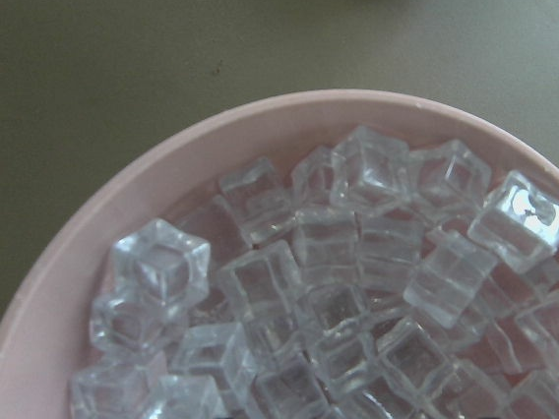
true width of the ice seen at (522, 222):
2.7 centimetres
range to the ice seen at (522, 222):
15.2 centimetres
